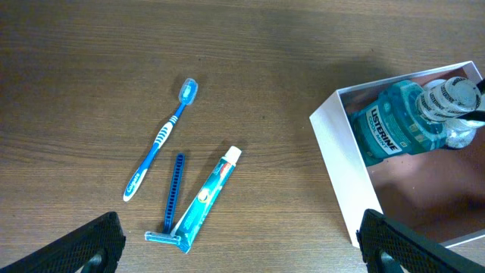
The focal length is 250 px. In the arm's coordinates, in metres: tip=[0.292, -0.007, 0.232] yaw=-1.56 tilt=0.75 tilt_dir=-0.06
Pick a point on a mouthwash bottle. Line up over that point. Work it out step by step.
Mouthwash bottle: pixel (398, 128)
Spot straight below the gripper: (229, 214)
Error right in the picture ≈ 0.166 m
Error up in the picture ≈ 0.085 m
Picture right, in the arm's axes = (cos(yaw), sin(yaw)) = (cos(-1.56), sin(-1.56)) = (0.011, -1.000)
Picture up, in the arm's axes = (-sin(yaw), cos(yaw)) = (1.000, 0.011)
Move = error right · picture right + error up · picture up = 0.166 · (0.011, -1.000) + 0.085 · (1.000, 0.011) = (0.087, -0.165) m
Goal = tip + move = (0.292, -0.007) + (0.087, -0.165) = (0.379, -0.172) m
Length of the move = √(0.087² + (-0.165)²) = 0.187 m
Lined up before the move (within 0.02 m)? 0.187 ≥ 0.02, so no
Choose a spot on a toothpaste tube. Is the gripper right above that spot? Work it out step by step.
Toothpaste tube: pixel (186, 230)
Spot straight below the gripper: (229, 214)
Error right in the picture ≈ -0.053 m
Error up in the picture ≈ -0.019 m
Picture right, in the arm's axes = (cos(yaw), sin(yaw)) = (cos(-1.56), sin(-1.56)) = (0.011, -1.000)
Picture up, in the arm's axes = (-sin(yaw), cos(yaw)) = (1.000, 0.011)
Move = error right · picture right + error up · picture up = -0.053 · (0.011, -1.000) + (-0.019) · (1.000, 0.011) = (-0.020, 0.053) m
Goal = tip + move = (0.292, -0.007) + (-0.020, 0.053) = (0.272, 0.046) m
Length of the move = √((-0.020)² + 0.053²) = 0.057 m
Lined up (within 0.02 m)? 0.057 ≥ 0.02, so no
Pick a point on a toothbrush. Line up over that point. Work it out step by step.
Toothbrush: pixel (187, 93)
Spot straight below the gripper: (229, 214)
Error right in the picture ≈ -0.063 m
Error up in the picture ≈ 0.162 m
Picture right, in the arm's axes = (cos(yaw), sin(yaw)) = (cos(-1.56), sin(-1.56)) = (0.011, -1.000)
Picture up, in the arm's axes = (-sin(yaw), cos(yaw)) = (1.000, 0.011)
Move = error right · picture right + error up · picture up = -0.063 · (0.011, -1.000) + 0.162 · (1.000, 0.011) = (0.161, 0.065) m
Goal = tip + move = (0.292, -0.007) + (0.161, 0.065) = (0.453, 0.058) m
Length of the move = √(0.161² + 0.065²) = 0.174 m
Lined up before the move (within 0.02 m)? 0.174 ≥ 0.02, so no
